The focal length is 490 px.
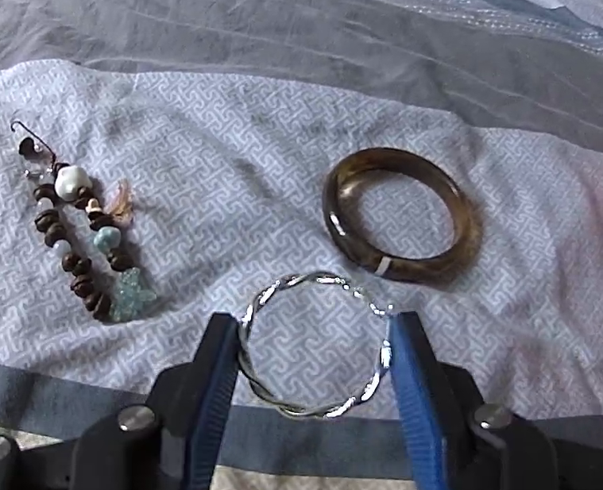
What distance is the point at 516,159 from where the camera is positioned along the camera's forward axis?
0.894 ft

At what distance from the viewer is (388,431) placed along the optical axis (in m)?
0.17

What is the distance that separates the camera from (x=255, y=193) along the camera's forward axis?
0.22 metres

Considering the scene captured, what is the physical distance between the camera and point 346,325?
192 millimetres

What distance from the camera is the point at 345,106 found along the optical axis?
0.860 ft

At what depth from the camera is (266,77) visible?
27.0 centimetres

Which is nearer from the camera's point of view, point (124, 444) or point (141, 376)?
point (124, 444)

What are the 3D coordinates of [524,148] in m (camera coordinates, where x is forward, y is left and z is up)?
(0.276, -0.139, 0.058)

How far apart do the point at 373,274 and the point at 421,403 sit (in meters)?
0.12

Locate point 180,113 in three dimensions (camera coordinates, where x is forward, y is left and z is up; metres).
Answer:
(0.249, 0.065, 0.069)

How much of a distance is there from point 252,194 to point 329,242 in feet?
0.14

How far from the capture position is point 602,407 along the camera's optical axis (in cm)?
19.1

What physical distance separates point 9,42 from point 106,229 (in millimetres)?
189

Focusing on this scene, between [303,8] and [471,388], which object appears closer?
[471,388]

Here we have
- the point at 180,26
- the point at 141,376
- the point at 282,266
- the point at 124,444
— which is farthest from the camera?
the point at 180,26

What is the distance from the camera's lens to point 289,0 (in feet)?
1.11

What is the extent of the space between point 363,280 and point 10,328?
148mm

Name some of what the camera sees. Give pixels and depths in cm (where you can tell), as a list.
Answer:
- bedspread (244, 21): 30.9 cm
- twisted silver bangle (315, 347)
- brown bangle (403, 220)
